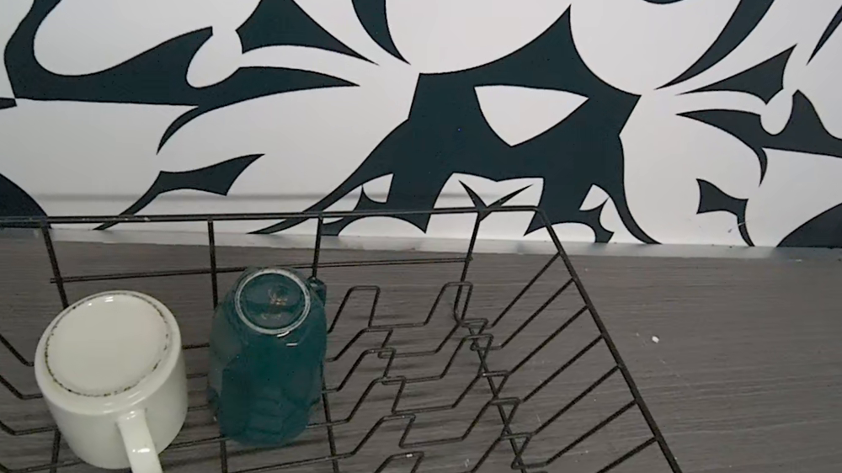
How wide is the teal mug seen at x=265, y=376 where the fingers would close on it?
Answer:
About 71 mm
Tell me how long the teal mug seen at x=265, y=376 is, end to end.
Answer:
About 123 mm
Estimate the distance between the camera and the white mug seen at x=108, y=363.
Answer:
About 338 mm
Say the depth of the teal mug seen at x=265, y=376.
Answer:
About 347 mm
